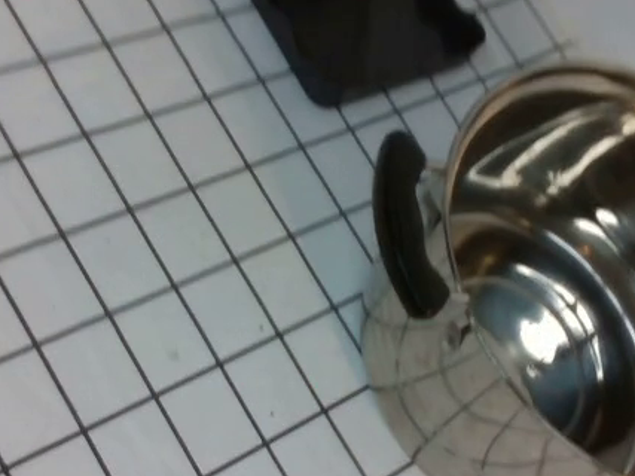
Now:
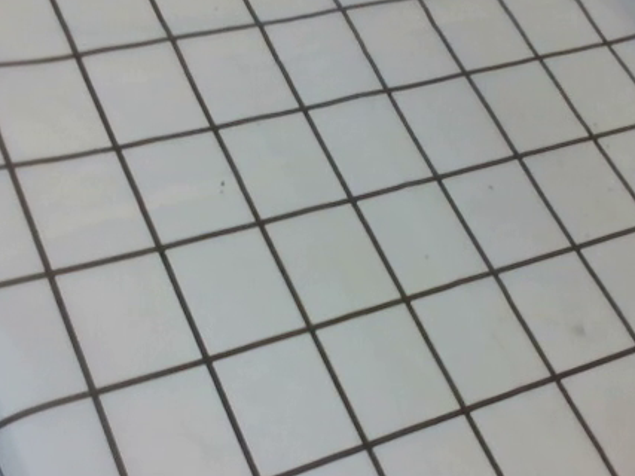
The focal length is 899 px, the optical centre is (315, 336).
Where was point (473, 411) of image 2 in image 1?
[89, 429]
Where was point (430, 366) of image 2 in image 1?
[55, 398]
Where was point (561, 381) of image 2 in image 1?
[159, 399]
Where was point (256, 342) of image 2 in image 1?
out of view
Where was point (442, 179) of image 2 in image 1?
[65, 236]
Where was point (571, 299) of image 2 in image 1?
[169, 329]
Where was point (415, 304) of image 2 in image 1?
[42, 347]
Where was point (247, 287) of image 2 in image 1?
out of view
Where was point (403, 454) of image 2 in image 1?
[33, 471]
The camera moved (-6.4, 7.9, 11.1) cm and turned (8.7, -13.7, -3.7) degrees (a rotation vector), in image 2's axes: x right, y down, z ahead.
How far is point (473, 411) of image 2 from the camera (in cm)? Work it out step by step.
Match in image 1: (89, 429)
Lens distortion: small
Without the rotation = (89, 429) rotated by (-8.7, 13.7, 3.7) degrees = (296, 558)
Shift in x = 296 - 473 = -177 px
Pixels from centre = 296 - 315 = -19 px
Depth = (focal length · move right - pixels from centre · move ahead) / shift = (899 · (-6.4) - (-19) · 11.1) / (-177) = (-5753.6 - (-210.9)) / (-177) = -5542.7 / (-177) = 31.3 cm
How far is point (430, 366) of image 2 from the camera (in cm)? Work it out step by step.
Match in image 1: (55, 398)
Lens distortion: small
Without the rotation = (55, 398) rotated by (-8.7, 13.7, 3.7) degrees = (266, 523)
Shift in x = 266 - 430 = -164 px
Pixels from centre = 266 - 315 = -49 px
Depth = (focal length · move right - pixels from centre · move ahead) / shift = (899 · (-6.4) - (-49) · 11.1) / (-164) = (-5753.6 - (-543.9)) / (-164) = -5209.7 / (-164) = 31.8 cm
